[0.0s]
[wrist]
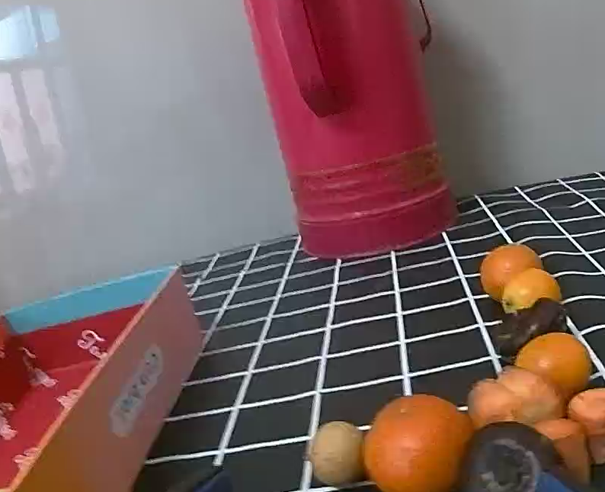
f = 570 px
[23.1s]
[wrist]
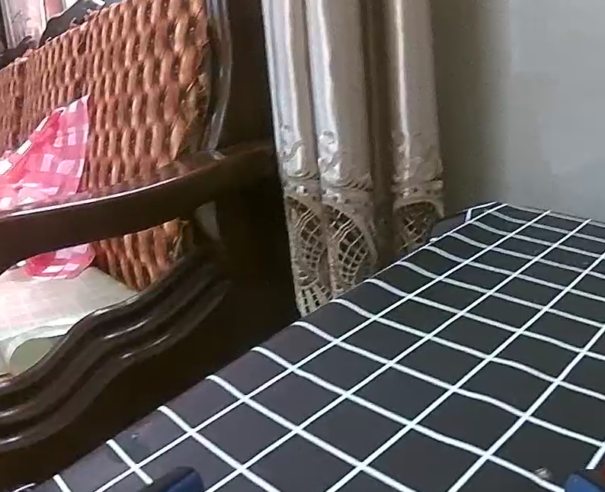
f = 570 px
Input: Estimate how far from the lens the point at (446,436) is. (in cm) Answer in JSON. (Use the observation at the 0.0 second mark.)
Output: {"value_cm": 18.2}
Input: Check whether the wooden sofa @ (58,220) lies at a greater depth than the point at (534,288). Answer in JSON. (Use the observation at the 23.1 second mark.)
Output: {"value": true}
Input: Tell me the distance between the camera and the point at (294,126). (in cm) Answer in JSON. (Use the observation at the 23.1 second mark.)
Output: {"value_cm": 61.3}
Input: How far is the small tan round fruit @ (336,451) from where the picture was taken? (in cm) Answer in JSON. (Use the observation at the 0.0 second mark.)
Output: {"value_cm": 20.3}
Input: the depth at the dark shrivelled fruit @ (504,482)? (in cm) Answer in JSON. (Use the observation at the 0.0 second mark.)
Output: {"value_cm": 15.8}
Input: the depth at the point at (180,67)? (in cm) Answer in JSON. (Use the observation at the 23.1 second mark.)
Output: {"value_cm": 74.7}
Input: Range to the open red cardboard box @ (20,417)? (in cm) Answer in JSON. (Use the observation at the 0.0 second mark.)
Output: {"value_cm": 35.4}
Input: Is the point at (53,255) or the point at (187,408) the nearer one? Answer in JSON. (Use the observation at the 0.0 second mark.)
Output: {"value": "point at (187,408)"}
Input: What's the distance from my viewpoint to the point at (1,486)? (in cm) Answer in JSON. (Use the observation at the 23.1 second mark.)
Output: {"value_cm": 52.5}
